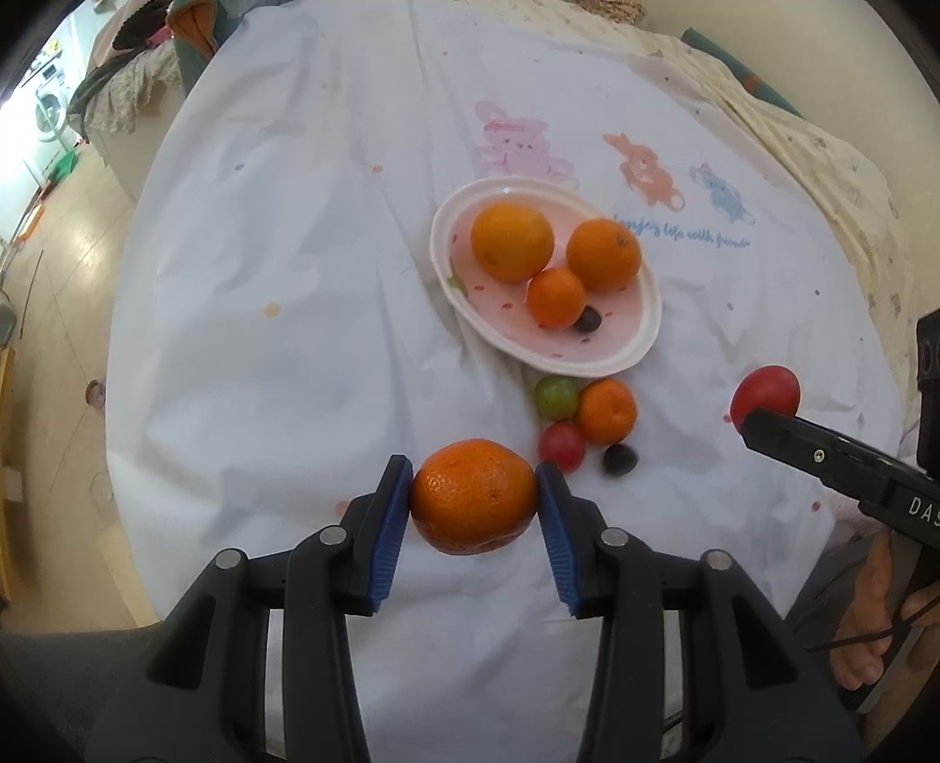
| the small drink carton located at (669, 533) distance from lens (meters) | not in frame |
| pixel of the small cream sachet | can't see any small cream sachet |
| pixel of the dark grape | (618, 459) |
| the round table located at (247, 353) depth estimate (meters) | 0.185 |
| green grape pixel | (554, 397) |
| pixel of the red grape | (561, 446) |
